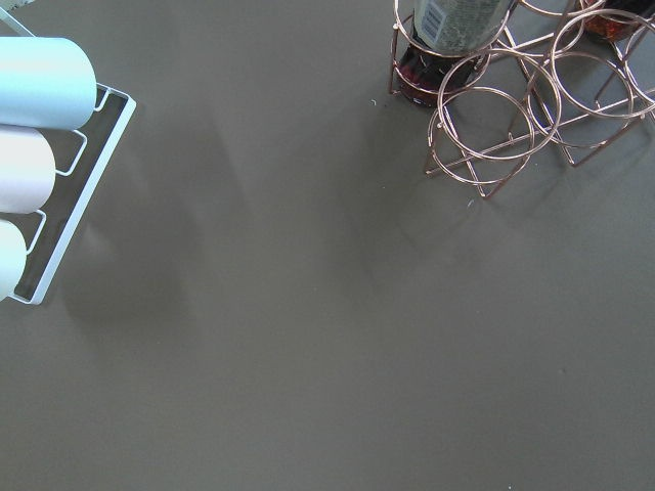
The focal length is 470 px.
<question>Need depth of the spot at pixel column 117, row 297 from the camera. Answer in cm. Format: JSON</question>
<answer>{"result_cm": 46.7}</answer>
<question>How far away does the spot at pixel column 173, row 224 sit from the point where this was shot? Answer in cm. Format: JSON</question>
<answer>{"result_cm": 47.4}</answer>
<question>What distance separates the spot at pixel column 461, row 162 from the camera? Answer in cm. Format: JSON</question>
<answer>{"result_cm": 45.6}</answer>
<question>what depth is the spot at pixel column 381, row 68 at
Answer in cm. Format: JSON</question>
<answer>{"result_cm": 48.3}</answer>
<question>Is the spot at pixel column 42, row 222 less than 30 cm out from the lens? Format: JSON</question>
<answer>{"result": false}</answer>
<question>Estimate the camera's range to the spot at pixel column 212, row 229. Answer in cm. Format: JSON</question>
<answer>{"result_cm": 47.0}</answer>
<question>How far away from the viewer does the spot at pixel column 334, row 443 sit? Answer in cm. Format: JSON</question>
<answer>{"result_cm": 42.7}</answer>
